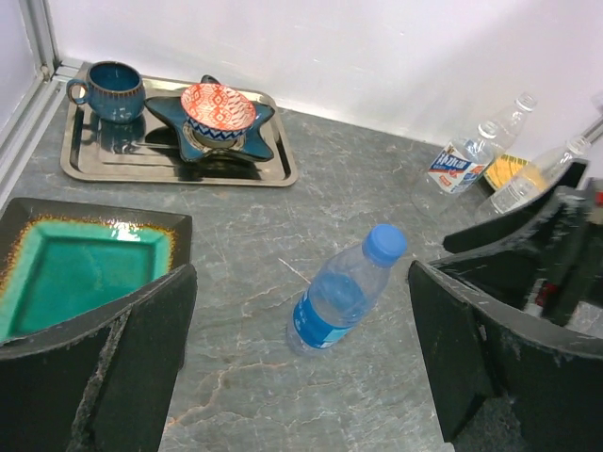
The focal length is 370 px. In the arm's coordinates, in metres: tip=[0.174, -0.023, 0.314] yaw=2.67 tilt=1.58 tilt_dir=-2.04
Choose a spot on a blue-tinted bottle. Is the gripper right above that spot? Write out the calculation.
Blue-tinted bottle: pixel (350, 282)
Going straight down, the gripper lands at: (207, 429)
Error right in the image: about 0.092 m
Error up in the image: about 0.095 m
Image right, in the arm's axes = (cos(yaw), sin(yaw)) = (cos(2.67), sin(2.67)) = (-0.891, 0.454)
Image up, in the arm's axes = (-sin(yaw), cos(yaw)) = (-0.454, -0.891)
Move = error right * image right + error up * image up = 0.092 * (-0.891, 0.454) + 0.095 * (-0.454, -0.891) = (-0.125, -0.043) m
Goal = tip + move = (0.174, -0.023) + (-0.125, -0.043) = (0.049, -0.066) m
Length of the move = sqrt((-0.125)^2 + (-0.043)^2) = 0.132 m
Lined up (within 0.02 m)? 0.132 >= 0.02, so no
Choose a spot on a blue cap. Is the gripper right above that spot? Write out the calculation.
Blue cap: pixel (383, 245)
Going straight down, the gripper lands at: (207, 429)
Error right in the image: about 0.097 m
Error up in the image: about 0.099 m
Image right, in the arm's axes = (cos(yaw), sin(yaw)) = (cos(2.67), sin(2.67)) = (-0.891, 0.454)
Image up, in the arm's axes = (-sin(yaw), cos(yaw)) = (-0.454, -0.891)
Move = error right * image right + error up * image up = 0.097 * (-0.891, 0.454) + 0.099 * (-0.454, -0.891) = (-0.131, -0.044) m
Goal = tip + move = (0.174, -0.023) + (-0.131, -0.044) = (0.043, -0.067) m
Length of the move = sqrt((-0.131)^2 + (-0.044)^2) = 0.138 m
Lined up (within 0.02 m)? 0.138 >= 0.02, so no
